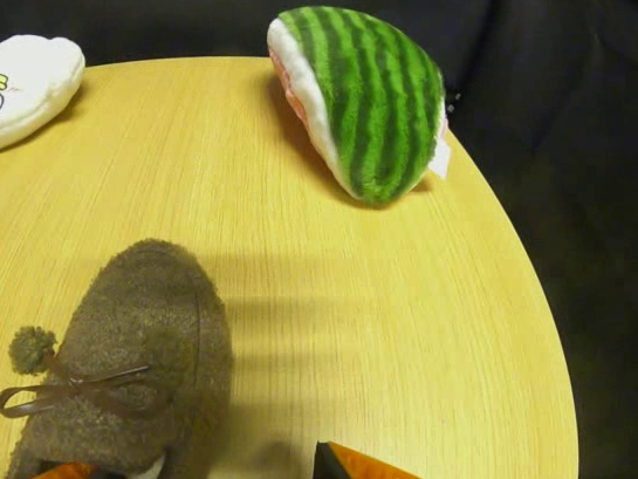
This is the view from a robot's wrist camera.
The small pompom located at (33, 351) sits 5 inches from the camera.
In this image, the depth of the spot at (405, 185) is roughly 12 inches.
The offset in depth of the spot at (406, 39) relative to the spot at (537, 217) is -14 inches.
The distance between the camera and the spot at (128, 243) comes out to 10 inches.
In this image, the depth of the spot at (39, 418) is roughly 4 inches.
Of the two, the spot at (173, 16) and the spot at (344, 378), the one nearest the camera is the spot at (344, 378).
